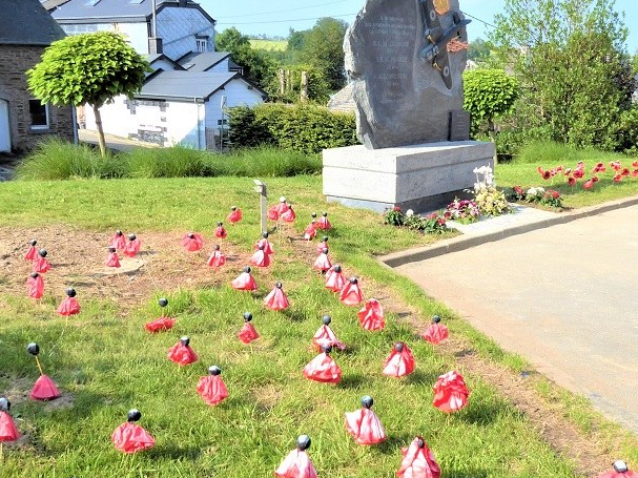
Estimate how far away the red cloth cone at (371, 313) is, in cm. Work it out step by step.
Endpoints: (371, 298), (371, 331)
Real size ≈ 23.5 cm
Size in the image = 331 − 298 = 33 px
Focal length ≈ 730 px
Distance from the camera = focal length × real size ÷ size in the image = 730 × 23.5 ÷ 33 = 519.8 cm
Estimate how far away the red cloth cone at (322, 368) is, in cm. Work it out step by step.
Endpoints: (302, 370), (341, 370)
Real size ≈ 22.6 cm
Size in the image = 341 − 302 = 39 px
Distance from the camera = focal length × real size ÷ size in the image = 730 × 22.6 ÷ 39 = 423.0 cm
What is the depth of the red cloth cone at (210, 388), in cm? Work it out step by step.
Endpoints: (196, 390), (228, 390)
Real size ≈ 16.7 cm
Size in the image = 228 − 196 = 32 px
Distance from the camera = focal length × real size ÷ size in the image = 730 × 16.7 ÷ 32 = 381.0 cm
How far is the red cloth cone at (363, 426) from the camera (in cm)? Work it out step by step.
Endpoints: (345, 427), (384, 427)
Real size ≈ 19.5 cm
Size in the image = 384 − 345 = 39 px
Distance from the camera = focal length × real size ÷ size in the image = 730 × 19.5 ÷ 39 = 365.0 cm
